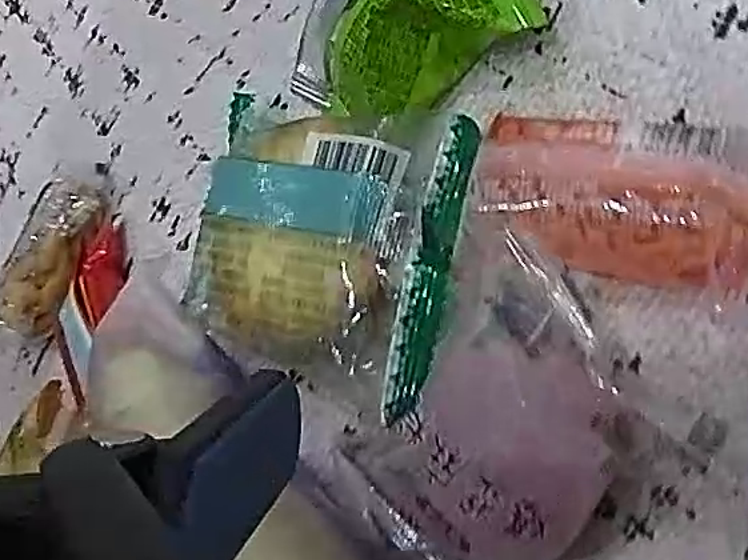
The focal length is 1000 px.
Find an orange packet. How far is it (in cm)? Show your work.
Pixel: (642, 206)
Opposite edges: (639, 287), (644, 122)
Span in the image = sqrt((644 - 639)^2 + (287 - 122)^2) = 165 px
Physical span: about 2.7 cm
Depth = focal length * physical span / span in the image = 1000 * 2.7 / 165 = 16.4 cm
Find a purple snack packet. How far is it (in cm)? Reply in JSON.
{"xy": [508, 459], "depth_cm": 15.1}
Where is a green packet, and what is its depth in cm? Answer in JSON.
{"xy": [428, 19], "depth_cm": 20.0}
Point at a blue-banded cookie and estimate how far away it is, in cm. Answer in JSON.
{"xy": [295, 246], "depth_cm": 19.0}
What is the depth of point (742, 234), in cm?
15.7
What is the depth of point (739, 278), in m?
0.16
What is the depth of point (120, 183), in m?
0.28
